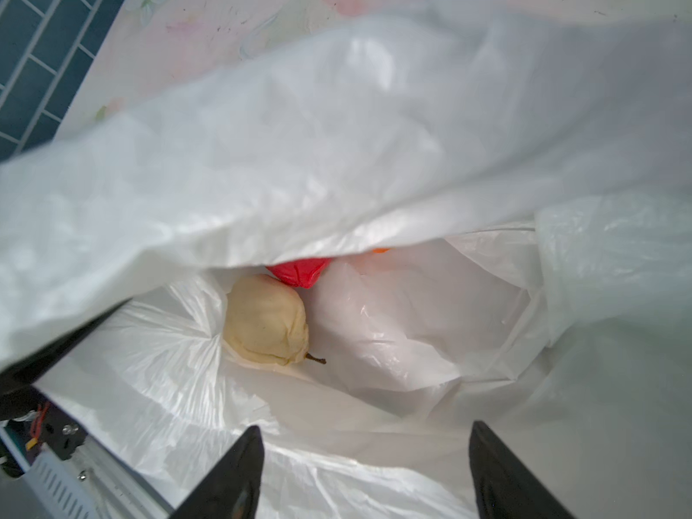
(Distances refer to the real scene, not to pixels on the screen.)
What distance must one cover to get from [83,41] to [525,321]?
0.80m

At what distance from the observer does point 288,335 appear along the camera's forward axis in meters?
0.23

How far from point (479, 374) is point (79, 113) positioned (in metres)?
0.68

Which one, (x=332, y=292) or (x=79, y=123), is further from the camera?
(x=79, y=123)

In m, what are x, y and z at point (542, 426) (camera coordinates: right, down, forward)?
(0.144, 0.115, 0.203)

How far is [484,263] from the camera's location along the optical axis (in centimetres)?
24.2

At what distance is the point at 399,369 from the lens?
245 millimetres

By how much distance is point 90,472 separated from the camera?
0.32 metres

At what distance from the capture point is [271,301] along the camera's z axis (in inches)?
9.32

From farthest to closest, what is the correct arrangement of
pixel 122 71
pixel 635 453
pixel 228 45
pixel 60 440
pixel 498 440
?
pixel 122 71 > pixel 228 45 > pixel 60 440 > pixel 635 453 > pixel 498 440

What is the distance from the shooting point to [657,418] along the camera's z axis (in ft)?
0.60

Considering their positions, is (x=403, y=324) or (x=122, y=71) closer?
(x=403, y=324)

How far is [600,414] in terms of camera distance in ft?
0.63

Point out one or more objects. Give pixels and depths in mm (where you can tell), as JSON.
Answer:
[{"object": "pale pear", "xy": [265, 321], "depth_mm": 231}, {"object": "plastic bag", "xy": [344, 134]}, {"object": "red fruit", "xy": [299, 269]}, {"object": "bagged orange", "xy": [382, 251]}]

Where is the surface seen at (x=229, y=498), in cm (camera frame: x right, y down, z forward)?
(-2.8, 5.4, 7.0)

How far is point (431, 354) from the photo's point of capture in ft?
0.79

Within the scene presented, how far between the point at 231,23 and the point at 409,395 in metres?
0.51
